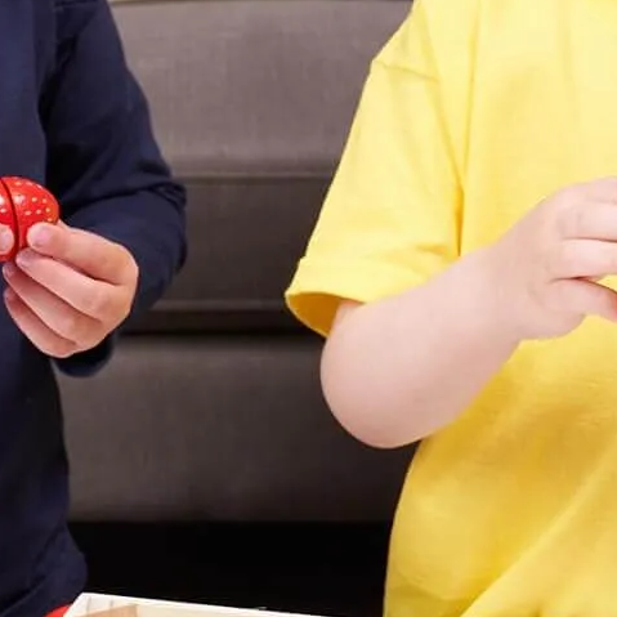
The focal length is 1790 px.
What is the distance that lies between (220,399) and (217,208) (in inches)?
9.7

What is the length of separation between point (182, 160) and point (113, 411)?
0.33m

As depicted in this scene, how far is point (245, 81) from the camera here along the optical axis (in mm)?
1857

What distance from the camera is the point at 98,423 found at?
200 cm

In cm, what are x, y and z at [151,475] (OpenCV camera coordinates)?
(-18, 19, 202)

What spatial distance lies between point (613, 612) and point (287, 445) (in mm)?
978

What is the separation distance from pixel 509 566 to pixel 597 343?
15cm

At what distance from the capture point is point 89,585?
1974 millimetres

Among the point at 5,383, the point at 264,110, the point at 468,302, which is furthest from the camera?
the point at 264,110

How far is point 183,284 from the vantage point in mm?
1888

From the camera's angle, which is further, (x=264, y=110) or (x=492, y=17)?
(x=264, y=110)

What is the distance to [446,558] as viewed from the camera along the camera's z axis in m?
1.09

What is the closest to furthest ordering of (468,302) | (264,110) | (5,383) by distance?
(468,302), (5,383), (264,110)

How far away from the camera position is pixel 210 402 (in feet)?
6.49

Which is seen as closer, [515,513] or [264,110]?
[515,513]

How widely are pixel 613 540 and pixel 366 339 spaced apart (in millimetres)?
202

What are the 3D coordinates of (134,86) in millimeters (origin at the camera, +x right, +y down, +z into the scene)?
(-122, -156, 1262)

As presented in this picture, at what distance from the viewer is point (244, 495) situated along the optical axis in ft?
6.62

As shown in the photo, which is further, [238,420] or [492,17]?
[238,420]

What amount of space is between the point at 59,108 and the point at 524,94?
0.33 meters

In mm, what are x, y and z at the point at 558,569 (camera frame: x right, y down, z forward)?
(150, 157, 1067)

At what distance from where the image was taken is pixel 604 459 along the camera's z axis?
1.07 metres

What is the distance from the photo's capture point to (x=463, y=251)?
1086 mm
